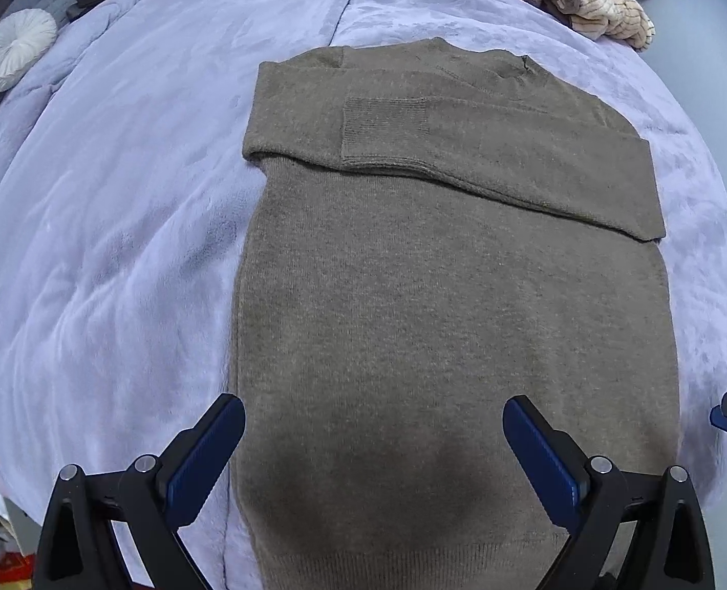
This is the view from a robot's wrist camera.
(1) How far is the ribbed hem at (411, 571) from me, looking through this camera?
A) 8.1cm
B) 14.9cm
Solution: B) 14.9cm
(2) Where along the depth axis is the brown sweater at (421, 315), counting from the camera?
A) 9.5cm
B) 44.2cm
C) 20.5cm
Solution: C) 20.5cm
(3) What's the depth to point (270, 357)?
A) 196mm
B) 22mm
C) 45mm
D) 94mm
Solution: A) 196mm
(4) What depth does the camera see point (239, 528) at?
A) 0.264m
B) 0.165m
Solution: B) 0.165m
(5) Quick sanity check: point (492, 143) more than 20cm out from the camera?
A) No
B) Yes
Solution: B) Yes
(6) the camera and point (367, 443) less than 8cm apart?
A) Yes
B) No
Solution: B) No
